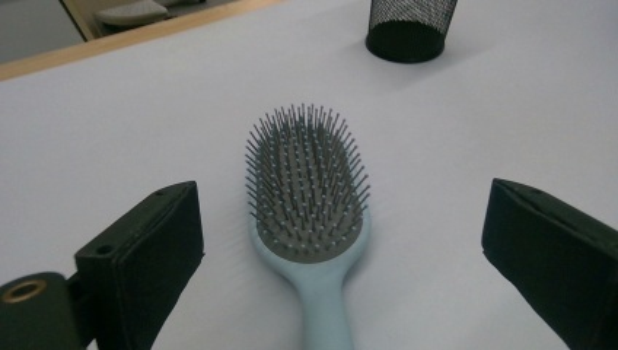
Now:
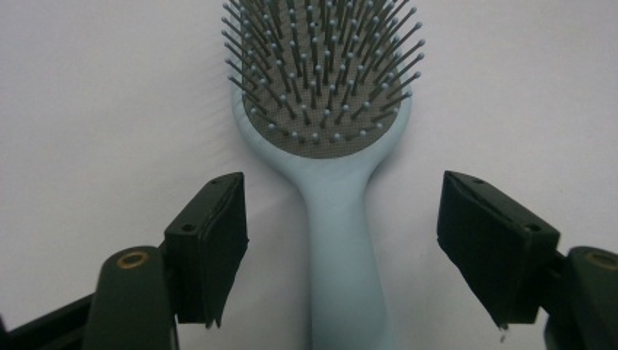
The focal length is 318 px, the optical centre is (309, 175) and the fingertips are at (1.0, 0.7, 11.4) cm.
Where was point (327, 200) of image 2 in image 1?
[316, 293]
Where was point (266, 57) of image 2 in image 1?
[272, 198]
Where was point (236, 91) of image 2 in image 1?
[253, 220]
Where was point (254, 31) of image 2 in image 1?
[265, 183]
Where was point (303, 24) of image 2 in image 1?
[296, 178]
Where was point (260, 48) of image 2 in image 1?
[268, 193]
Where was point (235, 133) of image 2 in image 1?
[250, 249]
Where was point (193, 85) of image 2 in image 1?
[222, 217]
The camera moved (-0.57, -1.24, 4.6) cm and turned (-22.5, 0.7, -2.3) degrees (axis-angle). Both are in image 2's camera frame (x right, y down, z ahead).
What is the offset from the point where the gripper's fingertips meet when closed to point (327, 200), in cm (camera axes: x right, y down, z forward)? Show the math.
In image 1: (316, 293)
Lens distortion: small
With the camera's turn undone = (316, 293) rotated by (22.5, -0.7, 2.3) degrees = (310, 163)
Shift in y = 163 - 200 = -37 px
Pixels from centre = 163 - 175 = -12 px
Depth = (focal length * move down - pixels from centre * move ahead) / shift = (318 * (-1.24) - (-12) * 4.6) / (-37) = (-394.32 - (-55.2)) / (-37) = -339.12 / (-37) = 9.2 cm
Right of the camera = (x - centre x) * depth / focal length = (327 - 309) * 9.2 / 318 = 0.5 cm
Down from the camera = (y - centre y) * depth / focal length = (200 - 175) * 9.2 / 318 = 0.7 cm
From the fingertips = (right, down, depth) - fingertips = (0.5, 0.7, 9.2) - (1.0, 0.7, 11.4) = (-0.5, 0.0, -2.2) cm
Between the fingers? yes
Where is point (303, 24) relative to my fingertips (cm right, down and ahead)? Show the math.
In image 1: (296, 178)
Lens distortion: small, but the point shifts too little to triangulate reliably
Depth: about 10.2 cm
Right of the camera = (x - centre x) * depth / focal length = (303 - 309) * 10.2 / 318 = -0.2 cm
Down from the camera = (y - centre y) * depth / focal length = (24 - 175) * 10.2 / 318 = -4.8 cm
From the fingertips = (right, down, depth) - fingertips = (-0.2, -4.8, 10.2) - (1.0, 0.7, 11.4) = (-1.2, -5.5, -1.2) cm
Between the fingers? no
